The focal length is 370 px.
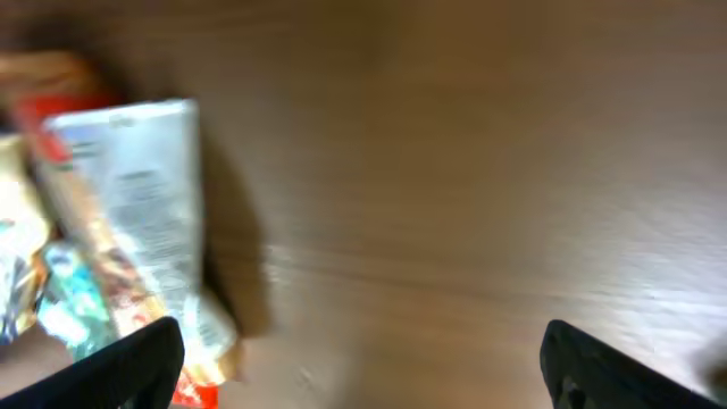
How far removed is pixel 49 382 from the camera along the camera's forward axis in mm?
61

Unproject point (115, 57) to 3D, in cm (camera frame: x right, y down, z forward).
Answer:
(-16.0, -9.5, 23.9)

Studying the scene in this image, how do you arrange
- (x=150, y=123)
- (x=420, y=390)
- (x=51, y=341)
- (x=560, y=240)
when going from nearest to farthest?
(x=560, y=240), (x=150, y=123), (x=420, y=390), (x=51, y=341)

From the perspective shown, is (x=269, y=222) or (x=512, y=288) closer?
(x=512, y=288)

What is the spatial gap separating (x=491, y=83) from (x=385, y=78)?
0.165 feet

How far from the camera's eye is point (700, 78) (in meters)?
0.141

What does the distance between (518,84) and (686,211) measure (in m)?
0.093

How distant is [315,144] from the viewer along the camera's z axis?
21.4 cm

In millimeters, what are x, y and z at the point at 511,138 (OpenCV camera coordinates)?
(72, -31, 175)

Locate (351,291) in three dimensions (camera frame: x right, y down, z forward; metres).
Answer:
(-0.006, 0.060, 0.252)

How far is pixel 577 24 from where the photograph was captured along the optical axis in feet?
0.485

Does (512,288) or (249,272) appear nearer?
(512,288)

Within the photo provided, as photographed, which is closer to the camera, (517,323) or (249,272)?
(517,323)

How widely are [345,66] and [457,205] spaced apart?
0.093m

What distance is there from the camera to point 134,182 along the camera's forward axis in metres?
0.230

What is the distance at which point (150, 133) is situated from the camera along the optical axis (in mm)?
229

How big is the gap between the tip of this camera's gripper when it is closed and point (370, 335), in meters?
0.178

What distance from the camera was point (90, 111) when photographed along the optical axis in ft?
0.719

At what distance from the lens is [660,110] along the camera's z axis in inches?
5.90

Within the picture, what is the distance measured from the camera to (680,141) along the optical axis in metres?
0.152

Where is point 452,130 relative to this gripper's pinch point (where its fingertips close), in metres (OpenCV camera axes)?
(0.046, -0.071, 0.088)

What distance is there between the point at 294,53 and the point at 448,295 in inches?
6.50

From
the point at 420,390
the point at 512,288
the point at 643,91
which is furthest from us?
the point at 420,390

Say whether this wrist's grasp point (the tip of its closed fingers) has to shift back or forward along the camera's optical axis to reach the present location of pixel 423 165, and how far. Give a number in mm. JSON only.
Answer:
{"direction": "forward", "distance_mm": 101}

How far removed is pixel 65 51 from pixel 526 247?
324 mm

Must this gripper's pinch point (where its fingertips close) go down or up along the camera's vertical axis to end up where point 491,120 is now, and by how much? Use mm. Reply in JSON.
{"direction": "up", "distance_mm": 74}

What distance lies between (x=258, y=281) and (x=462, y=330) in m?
0.152
